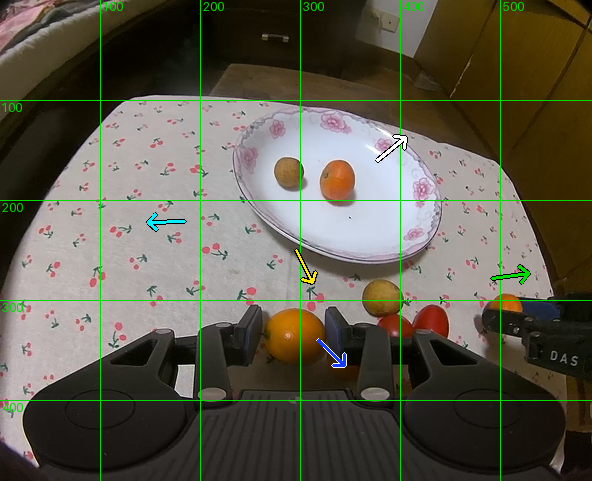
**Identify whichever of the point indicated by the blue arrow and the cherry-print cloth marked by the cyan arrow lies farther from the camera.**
The cherry-print cloth marked by the cyan arrow, it's more distant.

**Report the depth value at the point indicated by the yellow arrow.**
Roughly 20.3 centimetres.

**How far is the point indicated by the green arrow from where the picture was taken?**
Close to 25.1 centimetres.

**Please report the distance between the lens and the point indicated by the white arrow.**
About 32.2 centimetres from the camera.

